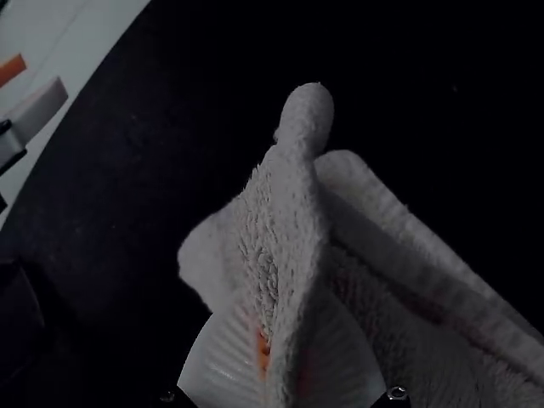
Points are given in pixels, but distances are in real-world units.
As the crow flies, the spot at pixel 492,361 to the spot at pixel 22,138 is 22.2 centimeters.
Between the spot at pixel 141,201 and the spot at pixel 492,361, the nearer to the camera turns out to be the spot at pixel 492,361.
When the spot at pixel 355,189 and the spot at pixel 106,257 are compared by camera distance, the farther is the spot at pixel 106,257.
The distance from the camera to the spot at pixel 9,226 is 42.2 centimeters.
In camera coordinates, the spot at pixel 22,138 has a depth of 18.3 centimeters.
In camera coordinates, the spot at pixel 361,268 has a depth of 18.5 centimeters.
